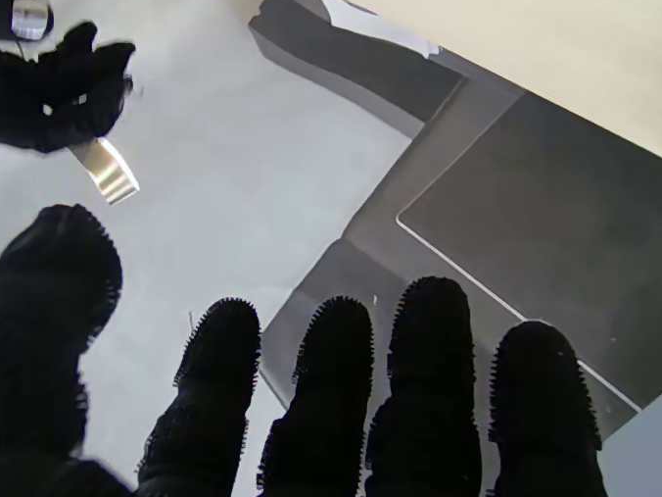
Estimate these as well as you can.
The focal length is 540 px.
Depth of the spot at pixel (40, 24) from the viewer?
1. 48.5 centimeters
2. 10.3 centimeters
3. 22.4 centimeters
3
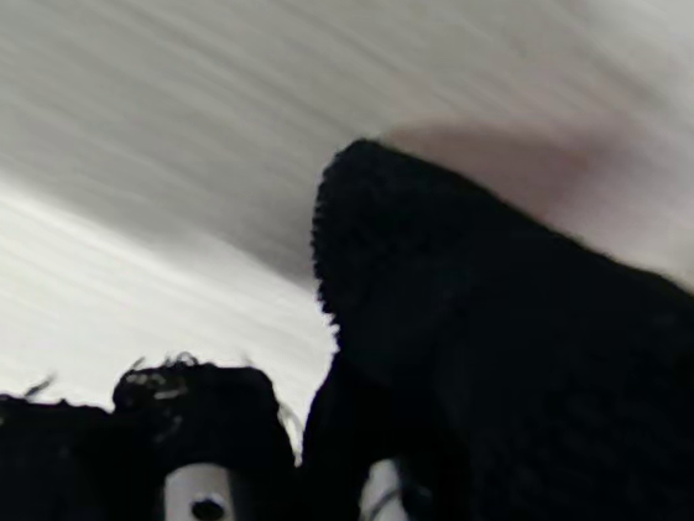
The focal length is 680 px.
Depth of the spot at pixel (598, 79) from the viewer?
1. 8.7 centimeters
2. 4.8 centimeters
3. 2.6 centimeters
1
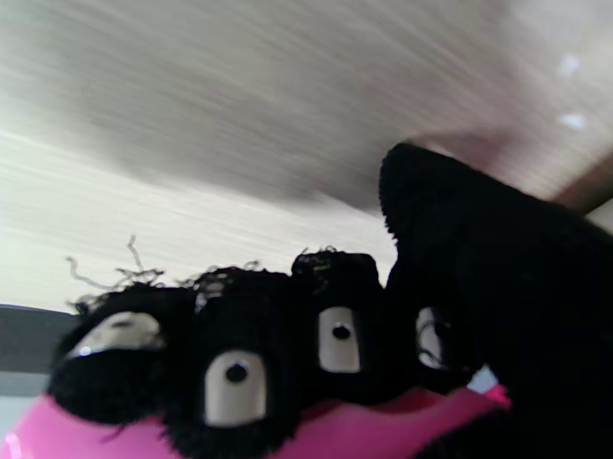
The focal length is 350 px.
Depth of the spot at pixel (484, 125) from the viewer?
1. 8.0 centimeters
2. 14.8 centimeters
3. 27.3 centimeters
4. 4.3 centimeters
1
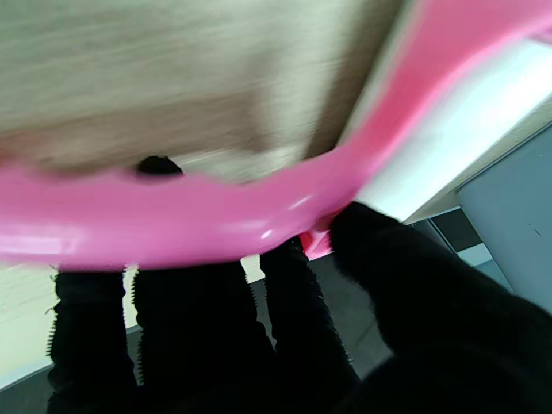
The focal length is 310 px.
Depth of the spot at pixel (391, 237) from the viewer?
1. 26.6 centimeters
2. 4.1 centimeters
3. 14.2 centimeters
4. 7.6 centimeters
4
